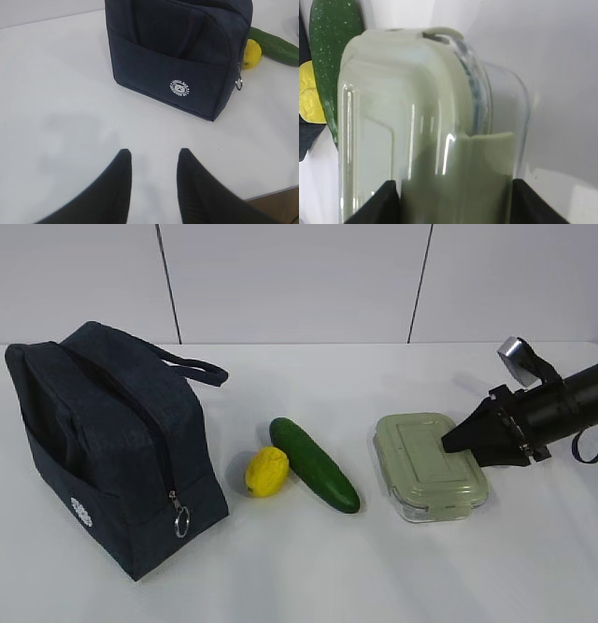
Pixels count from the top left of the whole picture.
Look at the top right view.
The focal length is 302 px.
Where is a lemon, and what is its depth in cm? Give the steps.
Pixel: (309, 92)
Edges: (299, 67), (312, 122)
Apparent span = √((312 - 299)² + (122 - 67)²) = 57 px
True span ≈ 5.2 cm
Distance = focal length × true span / apparent span = 302 × 5.2 / 57 = 27.6 cm
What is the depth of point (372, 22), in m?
0.24
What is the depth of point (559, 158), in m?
0.13
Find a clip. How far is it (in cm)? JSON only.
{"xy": [458, 185], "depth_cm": 9.1}
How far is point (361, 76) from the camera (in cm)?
12.2
